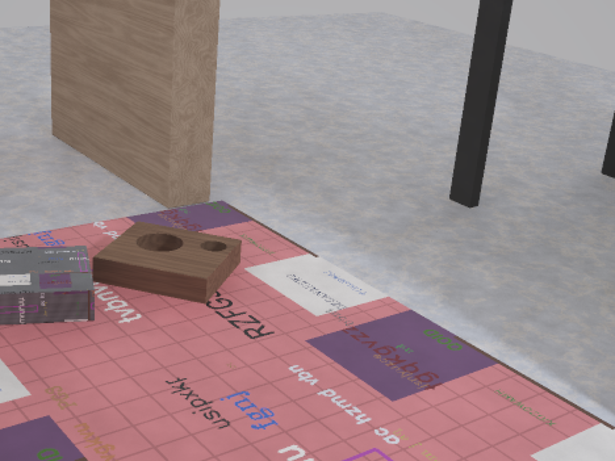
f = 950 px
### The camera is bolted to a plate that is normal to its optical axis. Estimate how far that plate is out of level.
68 degrees.

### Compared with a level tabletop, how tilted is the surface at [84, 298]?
90 degrees.

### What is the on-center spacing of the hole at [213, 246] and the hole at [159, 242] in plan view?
57 millimeters.

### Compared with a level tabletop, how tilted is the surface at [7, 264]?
0 degrees.

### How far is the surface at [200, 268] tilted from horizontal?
0 degrees.

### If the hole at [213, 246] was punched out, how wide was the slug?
28 millimeters.

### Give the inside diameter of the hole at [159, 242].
50 millimeters.

